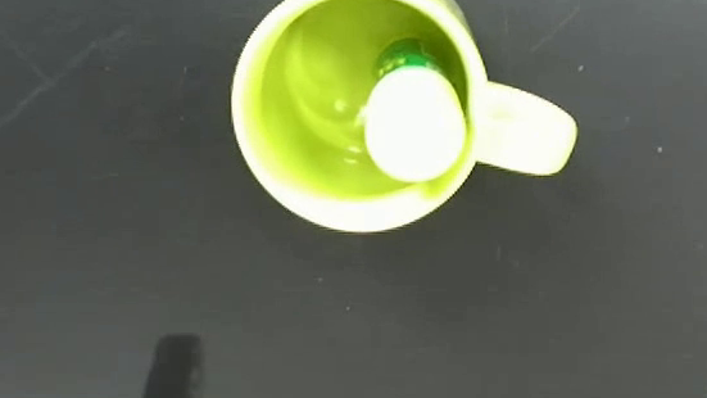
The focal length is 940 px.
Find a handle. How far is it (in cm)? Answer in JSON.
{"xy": [524, 127], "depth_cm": 33.2}
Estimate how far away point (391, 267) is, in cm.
44.1
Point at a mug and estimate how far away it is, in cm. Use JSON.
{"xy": [302, 85], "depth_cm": 40.7}
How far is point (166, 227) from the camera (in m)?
0.451
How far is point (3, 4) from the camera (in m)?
0.422
